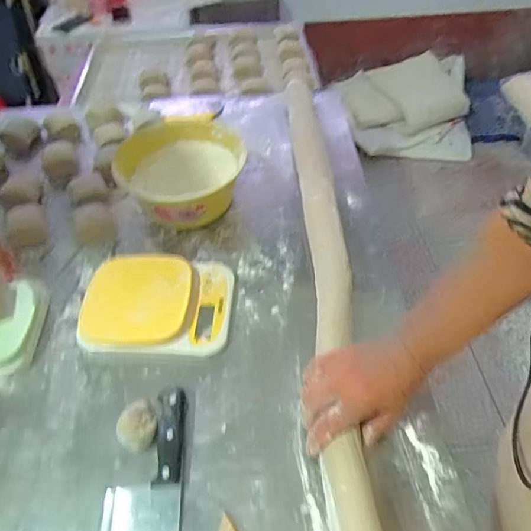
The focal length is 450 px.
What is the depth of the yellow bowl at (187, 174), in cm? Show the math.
Edge pixels: (111, 164), (245, 164)
Real span ≈ 21.8 cm
Span in pixels = 245 - 111 = 134 px
Distance from the camera = focal length * real span / span in pixels = 450 * 21.8 / 134 = 73.2 cm
